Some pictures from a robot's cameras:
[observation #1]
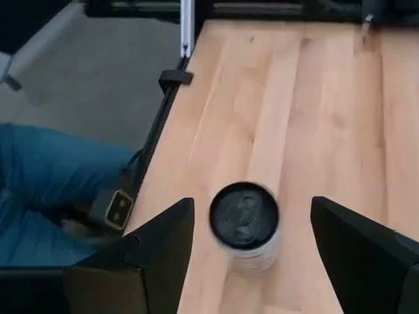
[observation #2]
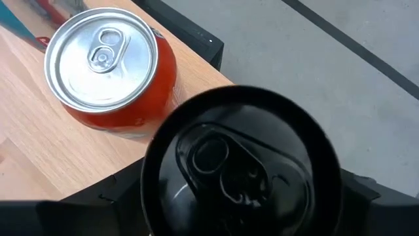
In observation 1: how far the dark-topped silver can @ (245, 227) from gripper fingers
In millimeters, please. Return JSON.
{"value_mm": 108}
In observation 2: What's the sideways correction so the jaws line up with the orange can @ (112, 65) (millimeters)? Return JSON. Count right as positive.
{"right_mm": -56}
